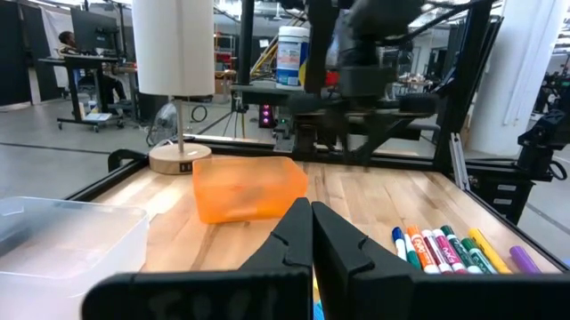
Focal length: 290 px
From the camera's view, would pushing the blue marker at (396, 232) on its left side make it slide toward the purple highlighter at (525, 263)?
Options: yes | no
yes
The purple highlighter at (525, 263) lands on which side, left or right, if the image is flipped top-to-bottom?
Options: right | left
right
To extend this photo's scene beyond the gripper, continuing away from the blue marker at (396, 232), should I add canvas on the right or left edge?
Options: right | left
left
